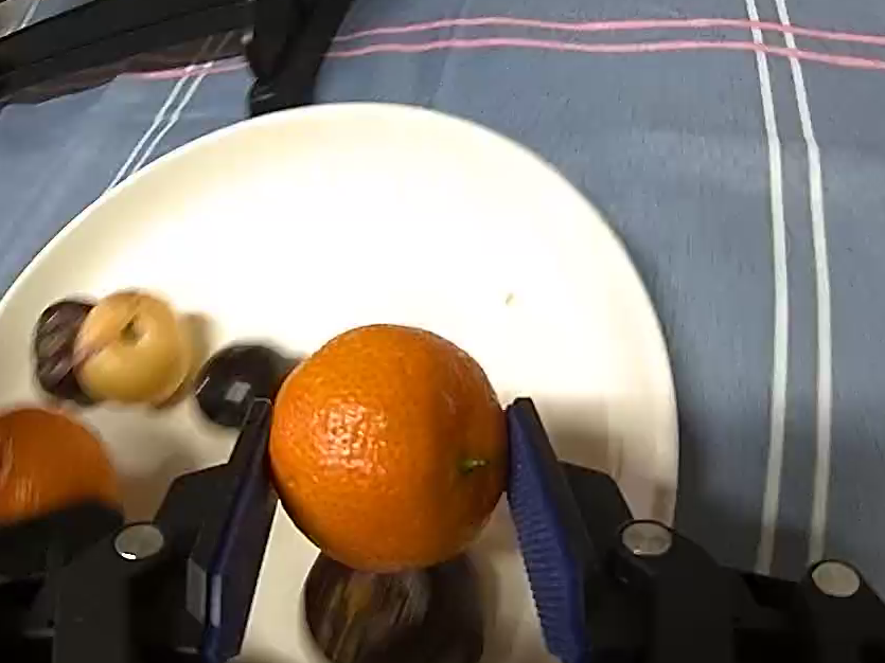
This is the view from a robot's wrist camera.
If the camera were level and pointing due south, would the plate located at 296,227 be toward the west or east? -> East.
Which way, right or left, should the robot turn its wrist to bring the plate located at 296,227 to the middle of the picture? -> Left.
